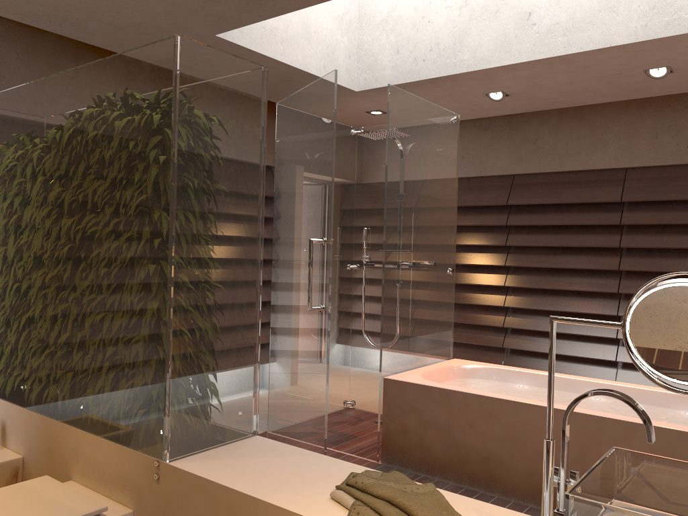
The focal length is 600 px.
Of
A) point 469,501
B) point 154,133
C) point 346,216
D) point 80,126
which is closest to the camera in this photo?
point 469,501

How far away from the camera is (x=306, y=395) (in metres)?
3.45

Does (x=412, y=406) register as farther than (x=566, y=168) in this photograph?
No

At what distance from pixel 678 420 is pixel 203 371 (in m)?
2.49

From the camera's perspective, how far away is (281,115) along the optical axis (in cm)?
389

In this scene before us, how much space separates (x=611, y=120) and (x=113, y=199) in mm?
4483

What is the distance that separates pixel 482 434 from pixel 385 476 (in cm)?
167

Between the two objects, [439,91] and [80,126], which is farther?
[439,91]

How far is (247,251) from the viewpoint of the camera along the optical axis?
189 centimetres

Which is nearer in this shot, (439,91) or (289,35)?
(289,35)

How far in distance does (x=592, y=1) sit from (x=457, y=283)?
9.39 feet

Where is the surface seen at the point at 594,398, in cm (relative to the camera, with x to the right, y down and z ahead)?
(144, 81, 343)

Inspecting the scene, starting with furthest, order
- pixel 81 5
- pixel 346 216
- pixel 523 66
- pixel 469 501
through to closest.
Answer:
pixel 346 216 → pixel 523 66 → pixel 81 5 → pixel 469 501

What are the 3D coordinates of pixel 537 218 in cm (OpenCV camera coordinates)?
(174, -36, 538)

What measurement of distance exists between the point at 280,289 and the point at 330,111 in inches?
47.6

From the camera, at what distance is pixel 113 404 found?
1832mm

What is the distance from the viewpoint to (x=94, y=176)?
1.91 metres

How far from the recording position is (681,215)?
468cm

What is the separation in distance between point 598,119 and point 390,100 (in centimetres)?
255

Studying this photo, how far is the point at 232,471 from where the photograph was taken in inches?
63.8

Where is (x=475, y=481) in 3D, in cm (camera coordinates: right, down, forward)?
(68, 116, 310)

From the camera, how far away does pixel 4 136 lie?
231 cm

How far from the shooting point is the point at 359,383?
4.64m
